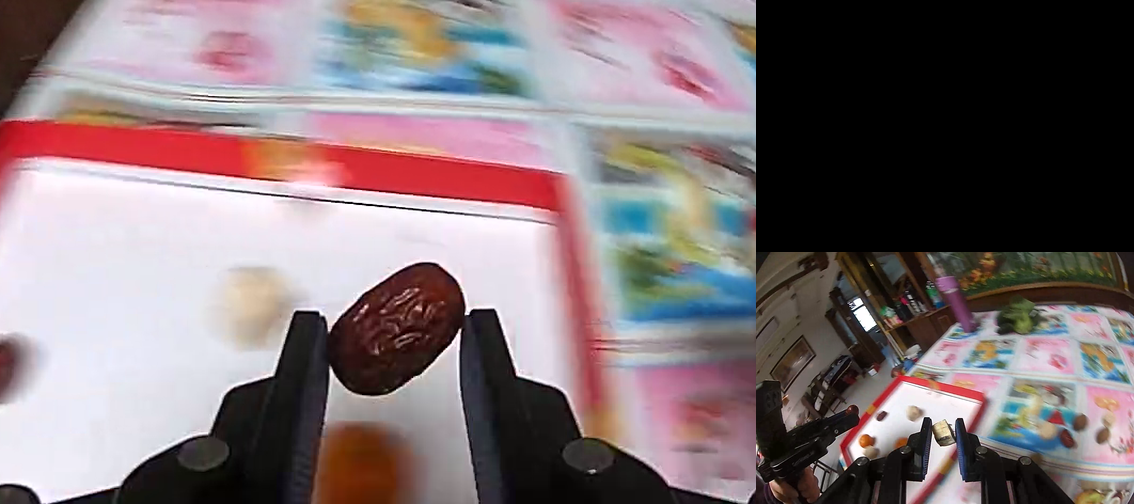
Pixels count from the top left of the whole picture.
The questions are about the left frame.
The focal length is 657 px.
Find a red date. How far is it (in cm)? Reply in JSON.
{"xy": [398, 327], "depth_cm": 11.1}
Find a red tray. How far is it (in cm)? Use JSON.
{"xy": [279, 154], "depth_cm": 27.1}
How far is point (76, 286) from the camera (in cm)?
23.9
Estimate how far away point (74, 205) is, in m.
0.270
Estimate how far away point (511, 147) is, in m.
0.326
